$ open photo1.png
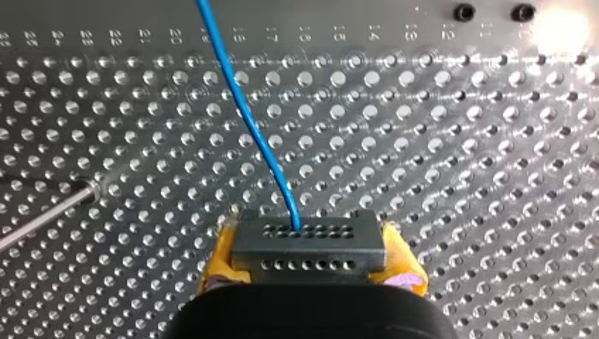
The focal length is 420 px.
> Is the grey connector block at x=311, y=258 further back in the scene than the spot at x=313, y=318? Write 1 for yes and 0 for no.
1
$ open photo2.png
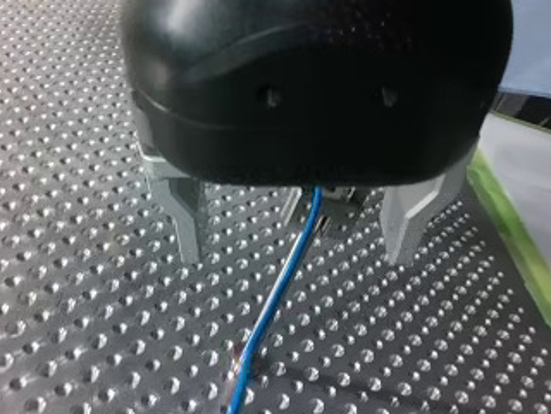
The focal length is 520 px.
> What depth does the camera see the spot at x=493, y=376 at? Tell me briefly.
About 35 cm from the camera.
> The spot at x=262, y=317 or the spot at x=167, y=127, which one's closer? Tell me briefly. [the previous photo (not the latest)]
Going with the spot at x=262, y=317.
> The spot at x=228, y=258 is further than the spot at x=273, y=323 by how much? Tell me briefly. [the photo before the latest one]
Depth difference is 5 cm.
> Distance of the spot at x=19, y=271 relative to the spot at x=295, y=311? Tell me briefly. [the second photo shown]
I'd say 16 cm.
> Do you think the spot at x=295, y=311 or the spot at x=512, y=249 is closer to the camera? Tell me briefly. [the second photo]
The spot at x=295, y=311 is closest.
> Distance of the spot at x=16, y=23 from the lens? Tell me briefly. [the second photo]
Roughly 52 cm.
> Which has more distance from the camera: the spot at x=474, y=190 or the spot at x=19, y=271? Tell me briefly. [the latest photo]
I think the spot at x=474, y=190.
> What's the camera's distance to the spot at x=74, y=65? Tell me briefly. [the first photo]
That's 28 cm.
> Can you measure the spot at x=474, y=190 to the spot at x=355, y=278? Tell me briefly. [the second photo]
approx 25 cm
